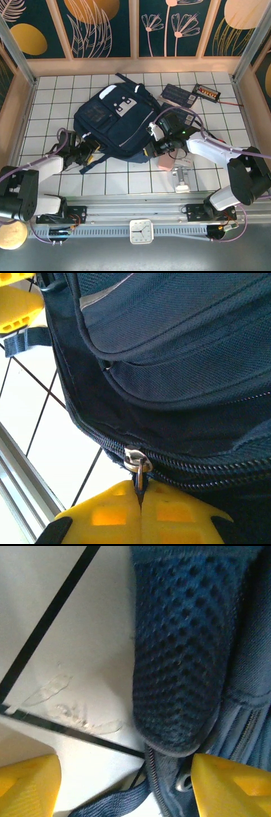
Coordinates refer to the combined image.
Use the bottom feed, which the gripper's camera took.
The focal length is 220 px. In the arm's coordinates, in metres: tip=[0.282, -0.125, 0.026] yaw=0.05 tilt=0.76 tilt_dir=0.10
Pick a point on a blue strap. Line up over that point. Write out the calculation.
Blue strap: pixel (110, 806)
Spot straight below the gripper: (99, 745)
Offset right in the picture ≈ 0.003 m
Offset up in the picture ≈ -0.042 m
Picture right, in the arm's axes = (cos(yaw), sin(yaw)) = (cos(0.05), sin(0.05)) = (0.999, 0.050)
Picture up, in the arm's axes = (-sin(yaw), cos(yaw)) = (-0.050, 0.999)
Move = offset right × picture right + offset up × picture up = 0.003 × (0.999, 0.050) + (-0.042) × (-0.050, 0.999) = (0.005, -0.042) m
Goal = tip + move = (0.282, -0.125) + (0.005, -0.042) = (0.287, -0.167) m
Length of the move = √(0.005² + (-0.042)²) = 0.042 m
Lined up before the move (within 0.02 m)? 0.042 ≥ 0.02, so no
